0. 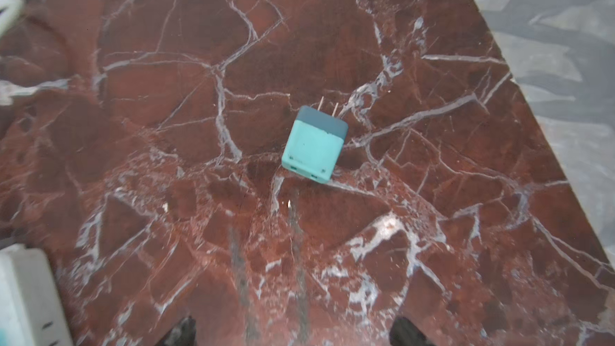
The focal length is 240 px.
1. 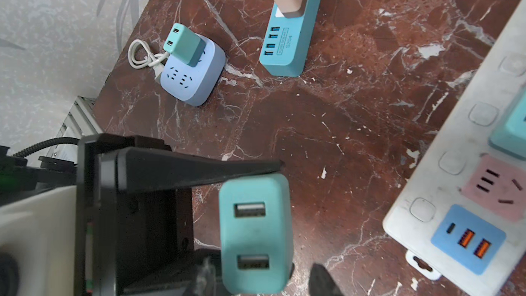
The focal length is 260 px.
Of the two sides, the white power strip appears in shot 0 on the left.
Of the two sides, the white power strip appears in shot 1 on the right.
